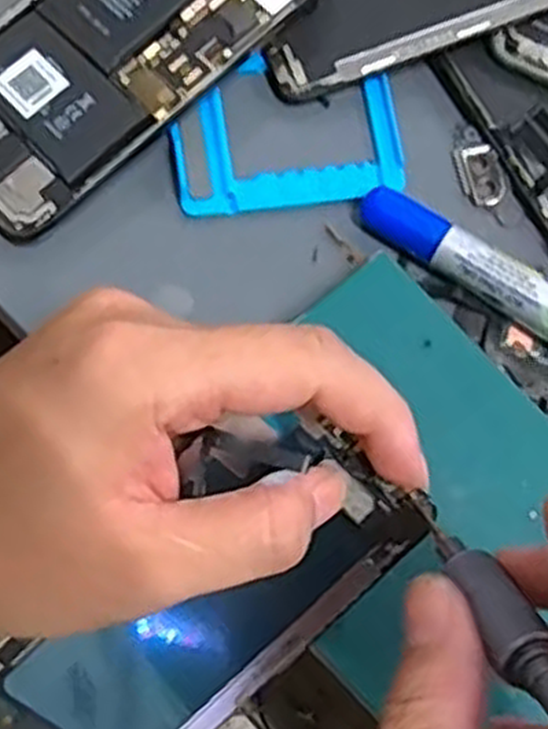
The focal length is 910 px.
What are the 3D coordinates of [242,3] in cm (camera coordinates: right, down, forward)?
(-1.2, -13.0, 34.0)

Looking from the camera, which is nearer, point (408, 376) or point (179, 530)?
point (179, 530)

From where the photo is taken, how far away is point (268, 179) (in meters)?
0.337

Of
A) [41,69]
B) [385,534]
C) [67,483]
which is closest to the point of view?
[67,483]

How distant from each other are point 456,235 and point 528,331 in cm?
4.2

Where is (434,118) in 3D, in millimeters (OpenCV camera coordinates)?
(61, -92, 353)

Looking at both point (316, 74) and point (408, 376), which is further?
point (316, 74)

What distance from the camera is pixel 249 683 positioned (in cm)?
27.4

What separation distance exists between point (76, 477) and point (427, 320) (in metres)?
0.146

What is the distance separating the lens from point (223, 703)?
27.6 centimetres

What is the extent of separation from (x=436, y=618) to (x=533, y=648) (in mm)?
23

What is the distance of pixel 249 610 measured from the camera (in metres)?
0.269

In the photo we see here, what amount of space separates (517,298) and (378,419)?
0.107 m

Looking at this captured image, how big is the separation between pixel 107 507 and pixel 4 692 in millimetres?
87

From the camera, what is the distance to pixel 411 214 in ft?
1.067

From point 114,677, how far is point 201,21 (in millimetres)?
231

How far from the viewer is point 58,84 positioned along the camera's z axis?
0.334 m

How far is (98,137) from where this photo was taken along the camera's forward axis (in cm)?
32.8

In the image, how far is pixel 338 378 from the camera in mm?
226

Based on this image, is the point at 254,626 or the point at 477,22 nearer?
the point at 254,626

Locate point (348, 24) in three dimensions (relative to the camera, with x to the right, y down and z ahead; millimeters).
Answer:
(28, -126, 349)

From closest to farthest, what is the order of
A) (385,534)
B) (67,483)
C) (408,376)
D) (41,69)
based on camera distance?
(67,483) → (385,534) → (408,376) → (41,69)

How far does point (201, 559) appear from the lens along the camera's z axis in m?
0.218
